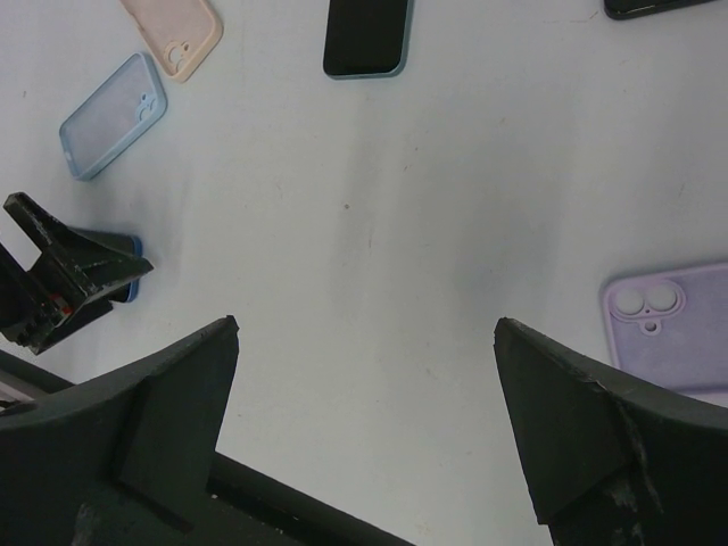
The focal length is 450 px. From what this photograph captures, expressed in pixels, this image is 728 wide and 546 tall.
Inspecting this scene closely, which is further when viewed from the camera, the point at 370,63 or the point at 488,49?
the point at 370,63

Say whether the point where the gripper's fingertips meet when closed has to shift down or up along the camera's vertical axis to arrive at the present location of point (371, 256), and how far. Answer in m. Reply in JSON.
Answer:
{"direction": "up", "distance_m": 0.032}

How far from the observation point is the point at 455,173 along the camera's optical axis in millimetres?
325

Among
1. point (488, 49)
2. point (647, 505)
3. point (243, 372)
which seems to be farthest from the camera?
point (243, 372)

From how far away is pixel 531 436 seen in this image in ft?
0.381

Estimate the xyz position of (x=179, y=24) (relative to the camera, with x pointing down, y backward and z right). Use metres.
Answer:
(-0.248, -0.434, -0.187)

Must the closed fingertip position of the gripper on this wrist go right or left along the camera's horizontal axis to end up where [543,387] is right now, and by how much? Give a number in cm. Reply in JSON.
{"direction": "right", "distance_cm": 4.4}

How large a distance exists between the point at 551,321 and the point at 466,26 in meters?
0.219

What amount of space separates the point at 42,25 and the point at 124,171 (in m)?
0.237

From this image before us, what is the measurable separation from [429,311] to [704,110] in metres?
0.211

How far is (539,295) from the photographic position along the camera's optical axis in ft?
0.989

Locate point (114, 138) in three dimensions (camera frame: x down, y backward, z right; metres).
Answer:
(-0.148, -0.473, -0.274)

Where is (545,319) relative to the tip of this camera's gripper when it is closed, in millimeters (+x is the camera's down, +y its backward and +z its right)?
(12, -151, 121)

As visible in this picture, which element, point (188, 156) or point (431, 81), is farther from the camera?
point (188, 156)

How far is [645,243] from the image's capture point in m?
0.275

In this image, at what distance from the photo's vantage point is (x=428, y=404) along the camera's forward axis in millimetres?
334

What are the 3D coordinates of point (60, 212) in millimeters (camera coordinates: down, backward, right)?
(-75, -517, -362)

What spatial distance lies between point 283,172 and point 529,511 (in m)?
0.324

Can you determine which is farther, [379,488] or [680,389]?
[379,488]

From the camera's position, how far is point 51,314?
1.177 feet

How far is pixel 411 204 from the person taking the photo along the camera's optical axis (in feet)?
1.112

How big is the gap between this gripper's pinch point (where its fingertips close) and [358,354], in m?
0.213

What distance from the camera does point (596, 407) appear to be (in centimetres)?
8.2

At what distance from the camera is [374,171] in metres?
0.351

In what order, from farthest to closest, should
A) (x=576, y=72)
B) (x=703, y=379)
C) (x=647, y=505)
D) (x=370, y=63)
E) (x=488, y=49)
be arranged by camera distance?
(x=370, y=63), (x=488, y=49), (x=576, y=72), (x=703, y=379), (x=647, y=505)

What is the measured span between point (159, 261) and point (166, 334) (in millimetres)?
75

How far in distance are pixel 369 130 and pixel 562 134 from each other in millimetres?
143
